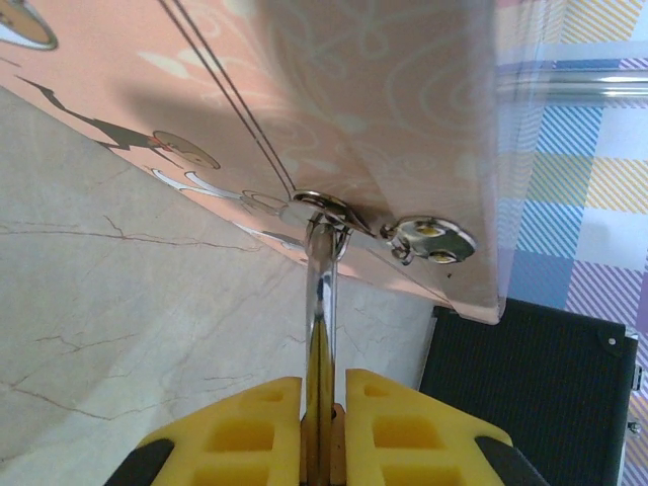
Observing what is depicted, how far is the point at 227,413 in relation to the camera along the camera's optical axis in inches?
2.78

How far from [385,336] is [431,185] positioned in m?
0.29

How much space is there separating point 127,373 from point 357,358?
199 millimetres

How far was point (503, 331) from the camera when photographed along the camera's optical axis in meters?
0.46

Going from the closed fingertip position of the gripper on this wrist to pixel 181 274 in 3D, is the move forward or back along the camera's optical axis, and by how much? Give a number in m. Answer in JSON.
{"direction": "forward", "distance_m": 0.029}

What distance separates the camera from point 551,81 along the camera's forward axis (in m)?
0.67

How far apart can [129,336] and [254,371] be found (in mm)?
71

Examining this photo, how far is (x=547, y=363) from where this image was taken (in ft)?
1.43

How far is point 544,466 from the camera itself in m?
0.41

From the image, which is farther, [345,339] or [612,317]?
[612,317]

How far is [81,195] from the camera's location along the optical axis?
90mm

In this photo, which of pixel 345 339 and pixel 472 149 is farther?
pixel 345 339

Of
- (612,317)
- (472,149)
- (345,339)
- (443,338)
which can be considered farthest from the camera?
(612,317)

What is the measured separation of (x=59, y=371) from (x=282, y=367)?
11.0cm

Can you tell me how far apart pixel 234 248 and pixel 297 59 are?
0.342 feet

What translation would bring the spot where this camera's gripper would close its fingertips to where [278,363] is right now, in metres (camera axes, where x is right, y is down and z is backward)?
(-0.019, 0.021, -0.092)

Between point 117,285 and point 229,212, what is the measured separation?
0.120ft

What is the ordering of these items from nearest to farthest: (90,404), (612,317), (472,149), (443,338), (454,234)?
(472,149)
(454,234)
(90,404)
(443,338)
(612,317)

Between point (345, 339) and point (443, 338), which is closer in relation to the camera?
point (345, 339)

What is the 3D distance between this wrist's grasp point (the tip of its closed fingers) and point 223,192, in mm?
55

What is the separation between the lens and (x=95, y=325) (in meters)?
0.10

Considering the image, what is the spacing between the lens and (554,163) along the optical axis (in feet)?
2.18

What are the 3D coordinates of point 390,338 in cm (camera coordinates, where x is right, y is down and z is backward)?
(6.4, 8.4, -35.4)

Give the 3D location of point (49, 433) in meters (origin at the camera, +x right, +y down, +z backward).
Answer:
(-0.064, 0.045, -0.094)

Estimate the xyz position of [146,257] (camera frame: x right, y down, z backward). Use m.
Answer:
(-0.047, 0.004, -0.109)

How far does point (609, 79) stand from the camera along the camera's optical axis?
2.079 feet

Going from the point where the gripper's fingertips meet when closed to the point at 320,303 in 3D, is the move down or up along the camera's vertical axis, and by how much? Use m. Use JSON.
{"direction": "up", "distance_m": 0.024}
